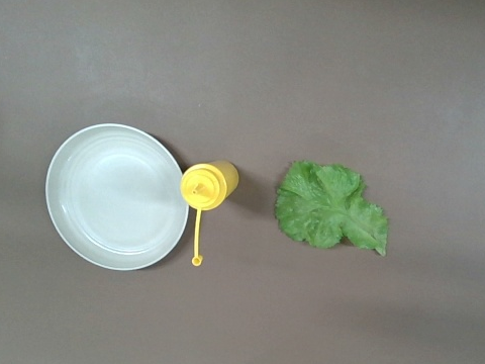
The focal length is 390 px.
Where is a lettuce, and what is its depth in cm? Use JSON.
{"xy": [329, 205], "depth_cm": 52.3}
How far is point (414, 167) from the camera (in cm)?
51.3
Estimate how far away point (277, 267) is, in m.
0.557
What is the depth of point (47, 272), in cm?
58.3
